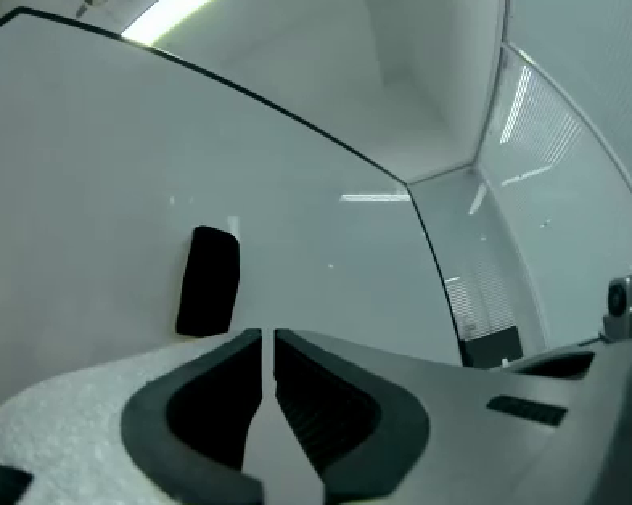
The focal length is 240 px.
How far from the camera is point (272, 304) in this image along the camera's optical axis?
0.295 m

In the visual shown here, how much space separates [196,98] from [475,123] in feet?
7.127

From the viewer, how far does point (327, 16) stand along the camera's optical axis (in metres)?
1.620

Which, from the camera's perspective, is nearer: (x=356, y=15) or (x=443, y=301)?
(x=443, y=301)

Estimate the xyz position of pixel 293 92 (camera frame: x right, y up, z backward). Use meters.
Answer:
(-0.197, 1.777, -2.340)

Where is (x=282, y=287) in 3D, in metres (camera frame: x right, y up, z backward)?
(-0.043, -0.046, -0.316)

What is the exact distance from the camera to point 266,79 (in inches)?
83.15

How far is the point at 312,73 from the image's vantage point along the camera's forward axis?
2166 millimetres

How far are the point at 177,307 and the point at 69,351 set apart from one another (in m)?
0.104

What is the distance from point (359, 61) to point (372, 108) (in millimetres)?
542

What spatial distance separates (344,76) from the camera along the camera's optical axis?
7.436 ft

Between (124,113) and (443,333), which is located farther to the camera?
(443,333)

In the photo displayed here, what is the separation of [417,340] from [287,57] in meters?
2.582

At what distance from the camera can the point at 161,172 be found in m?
0.240

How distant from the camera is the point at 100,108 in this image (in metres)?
0.195

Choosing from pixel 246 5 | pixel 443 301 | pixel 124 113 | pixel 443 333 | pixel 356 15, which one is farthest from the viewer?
pixel 356 15

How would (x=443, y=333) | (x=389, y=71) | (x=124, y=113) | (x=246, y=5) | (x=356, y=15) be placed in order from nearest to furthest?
1. (x=124, y=113)
2. (x=443, y=333)
3. (x=246, y=5)
4. (x=356, y=15)
5. (x=389, y=71)

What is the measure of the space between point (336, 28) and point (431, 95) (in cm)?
118.6

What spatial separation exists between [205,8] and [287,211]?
7.583 feet

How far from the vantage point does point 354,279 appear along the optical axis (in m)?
0.434

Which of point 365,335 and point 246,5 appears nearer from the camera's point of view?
point 365,335

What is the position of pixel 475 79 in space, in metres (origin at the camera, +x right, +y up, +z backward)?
(1.225, 1.184, -1.391)

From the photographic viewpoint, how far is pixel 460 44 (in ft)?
4.280
